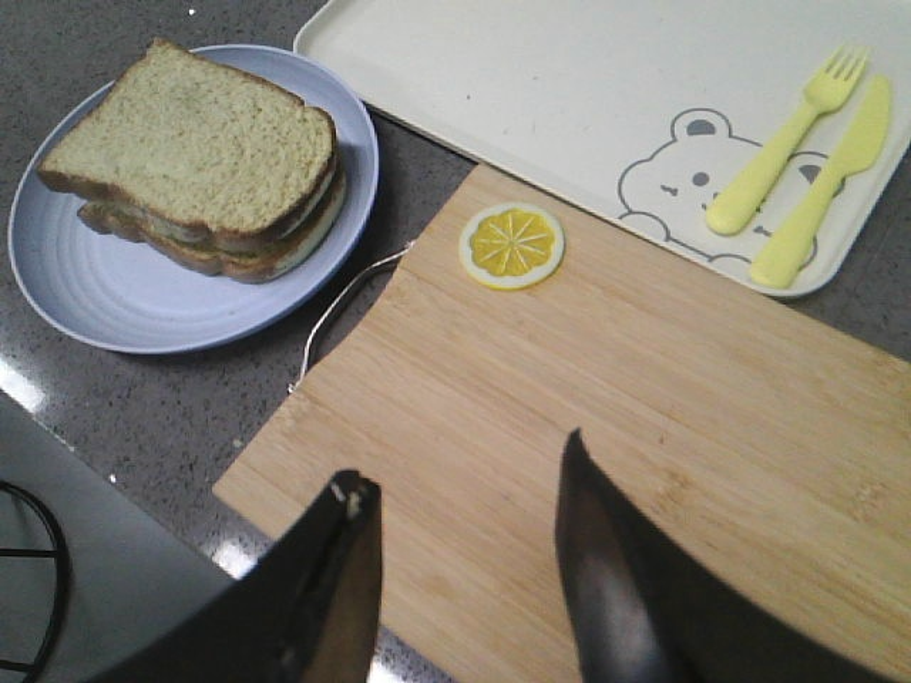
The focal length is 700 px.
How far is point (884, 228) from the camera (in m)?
0.39
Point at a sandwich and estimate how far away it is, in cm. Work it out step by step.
Pixel: (201, 162)
Edge pixels: (84, 116), (334, 216)
Apparent span = sqrt((334 - 84)^2 + (216 - 116)^2) = 269 px
True span: about 15.1 cm
Depth = focal length * true span / apparent span = 700 * 15.1 / 269 = 39.3 cm
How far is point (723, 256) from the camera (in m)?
0.39
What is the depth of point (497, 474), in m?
0.34
